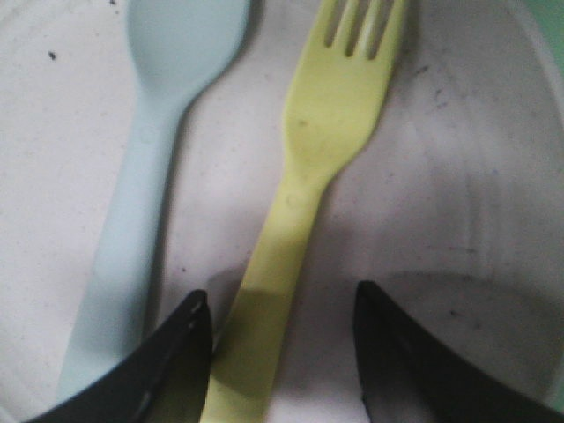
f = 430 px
> What's the range from the camera to pixel (198,197), in cm? Roughly is fine. Write numbers in words.
twelve centimetres
> Please estimate how far pixel (309,206) lies from pixel (551,144). I need it in cm. Roughly is fine. Write numbers in words.
six centimetres
> Need depth of pixel (309,206) from the camera. I need it in cm. Roughly is fine. Write numbers in words.
eleven centimetres
> If I'm looking through this camera, how far away is pixel (71,230), in cm? Roughly is fine. Write numbers in words.
thirteen centimetres
> I want to know how far pixel (329,240) is from pixel (198,197). I need it in cm. Roughly is fine. Write numbers in words.
four centimetres
> what is distance of pixel (560,170) to the camera
I need it in cm. Roughly is fine. Write numbers in words.
eleven centimetres
